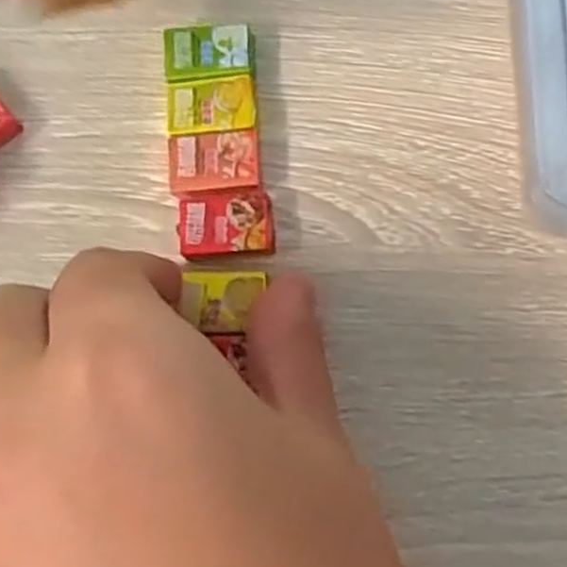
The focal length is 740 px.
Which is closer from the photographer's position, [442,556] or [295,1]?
[442,556]

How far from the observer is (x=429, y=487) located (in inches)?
7.83

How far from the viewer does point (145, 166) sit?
0.733ft

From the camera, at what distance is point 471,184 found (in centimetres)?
20.8

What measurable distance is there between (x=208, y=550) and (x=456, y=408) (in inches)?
3.88

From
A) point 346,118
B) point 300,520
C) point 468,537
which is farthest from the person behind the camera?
point 346,118

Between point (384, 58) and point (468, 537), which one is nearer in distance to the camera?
point (468, 537)

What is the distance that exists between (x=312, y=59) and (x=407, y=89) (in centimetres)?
3.0

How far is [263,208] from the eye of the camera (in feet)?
0.68

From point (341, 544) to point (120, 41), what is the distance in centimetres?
16.7

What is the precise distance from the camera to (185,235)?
0.690ft

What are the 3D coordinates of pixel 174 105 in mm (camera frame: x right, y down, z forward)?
(-31, -52, 217)

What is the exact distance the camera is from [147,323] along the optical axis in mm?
140

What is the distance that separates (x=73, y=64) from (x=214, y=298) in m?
0.09

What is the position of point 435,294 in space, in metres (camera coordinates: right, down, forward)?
(0.043, 0.003, 0.205)

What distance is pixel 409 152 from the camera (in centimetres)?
21.2

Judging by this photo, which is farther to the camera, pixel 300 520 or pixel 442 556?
pixel 442 556

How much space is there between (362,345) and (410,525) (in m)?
0.05

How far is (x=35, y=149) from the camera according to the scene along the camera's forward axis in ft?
0.75

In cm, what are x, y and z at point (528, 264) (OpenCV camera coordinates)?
(6.9, -0.5, 20.2)

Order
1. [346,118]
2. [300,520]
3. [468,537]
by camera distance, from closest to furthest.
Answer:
[300,520]
[468,537]
[346,118]

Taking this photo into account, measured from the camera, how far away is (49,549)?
0.407ft

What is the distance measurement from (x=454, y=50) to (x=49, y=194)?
12.7 cm
